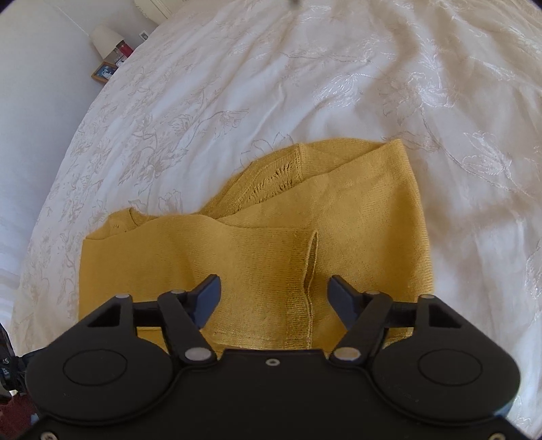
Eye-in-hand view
how far away is the point at 108,61 from the camera in this shot
A rough figure will do.
121 centimeters
What's the camera depth reading for the point at 288,243? A rough figure will do.
18 centimeters
Where along the depth axis is the point at 369,297, counting from the camera? A rough figure will do.
10 centimeters
How much distance separates the camera from the point at 451,136? A rough figure will do.
16 centimeters
Range to the point at 459,175? A rough figure will do.
14 centimeters
Tell me how far into the scene the point at 243,13 sits, measured from the camera. A rough figure will do.
47 centimeters
